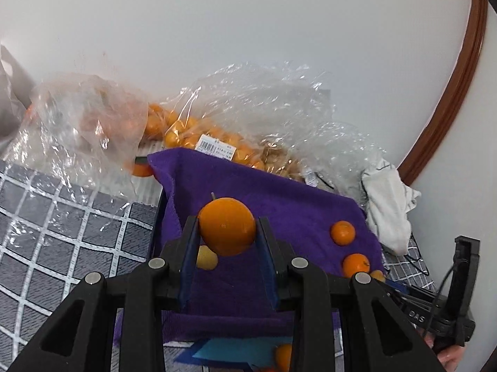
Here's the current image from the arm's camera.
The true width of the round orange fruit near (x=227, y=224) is 30mm.
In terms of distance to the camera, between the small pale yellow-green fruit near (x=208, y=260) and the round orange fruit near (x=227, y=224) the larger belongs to the small pale yellow-green fruit.
